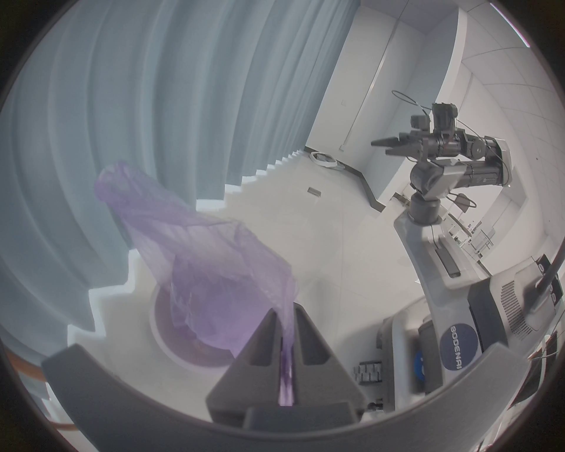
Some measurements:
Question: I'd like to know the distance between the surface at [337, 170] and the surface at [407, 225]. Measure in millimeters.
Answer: 1913

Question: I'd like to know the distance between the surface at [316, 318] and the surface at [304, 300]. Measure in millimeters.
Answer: 79

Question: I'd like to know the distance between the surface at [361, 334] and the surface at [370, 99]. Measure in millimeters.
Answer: 2609

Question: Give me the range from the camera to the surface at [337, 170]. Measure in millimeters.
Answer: 2018

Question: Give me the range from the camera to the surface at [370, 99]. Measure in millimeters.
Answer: 1551

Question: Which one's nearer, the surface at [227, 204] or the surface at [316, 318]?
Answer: surface at [316, 318]

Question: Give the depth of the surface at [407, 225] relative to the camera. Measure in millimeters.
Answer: 335

